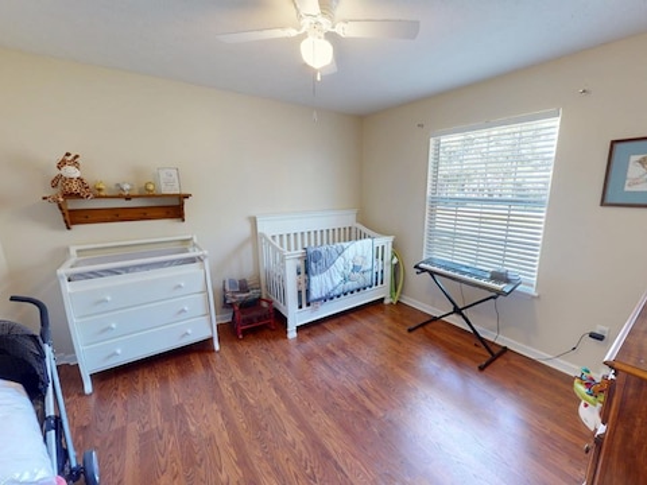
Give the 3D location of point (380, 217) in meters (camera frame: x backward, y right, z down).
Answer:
(-3.38, 0.72, -0.30)

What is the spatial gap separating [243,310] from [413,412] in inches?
66.4

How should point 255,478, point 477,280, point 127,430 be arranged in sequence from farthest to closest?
1. point 477,280
2. point 127,430
3. point 255,478

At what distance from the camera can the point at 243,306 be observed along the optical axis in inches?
109

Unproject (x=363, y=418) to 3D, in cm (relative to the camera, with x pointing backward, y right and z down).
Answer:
(-167, 25, 104)

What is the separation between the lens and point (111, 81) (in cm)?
222

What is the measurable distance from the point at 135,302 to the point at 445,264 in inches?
96.1

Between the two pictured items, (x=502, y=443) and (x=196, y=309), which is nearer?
(x=502, y=443)

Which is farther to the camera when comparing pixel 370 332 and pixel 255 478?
pixel 370 332

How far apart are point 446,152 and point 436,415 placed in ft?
7.02

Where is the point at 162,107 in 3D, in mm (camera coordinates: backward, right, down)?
(-2405, -1264, -1090)

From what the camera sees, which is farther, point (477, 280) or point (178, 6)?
point (477, 280)

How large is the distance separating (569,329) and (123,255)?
133 inches

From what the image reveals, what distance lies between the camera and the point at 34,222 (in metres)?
2.16

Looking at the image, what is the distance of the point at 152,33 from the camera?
5.49 ft

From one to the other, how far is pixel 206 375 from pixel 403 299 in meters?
2.12

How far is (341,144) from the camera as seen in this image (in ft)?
11.0

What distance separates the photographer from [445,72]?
2.03m

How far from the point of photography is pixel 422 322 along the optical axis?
2.73m

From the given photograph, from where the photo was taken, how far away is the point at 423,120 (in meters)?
2.69

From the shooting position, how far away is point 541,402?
168 cm

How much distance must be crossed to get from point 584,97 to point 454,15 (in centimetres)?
106

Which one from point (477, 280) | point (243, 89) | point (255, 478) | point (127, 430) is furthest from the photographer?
point (243, 89)
